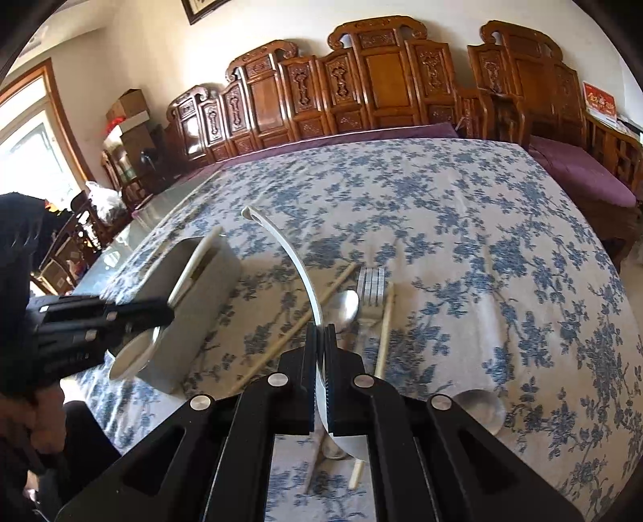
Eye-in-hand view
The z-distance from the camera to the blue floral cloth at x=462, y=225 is 28.1 cm.
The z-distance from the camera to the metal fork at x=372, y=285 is 25.3 cm.
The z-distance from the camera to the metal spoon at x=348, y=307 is 23.7 cm.
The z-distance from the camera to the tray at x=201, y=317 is 25.5 cm.
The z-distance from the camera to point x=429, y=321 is 20.6 cm.
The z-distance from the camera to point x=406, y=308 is 22.3 cm.
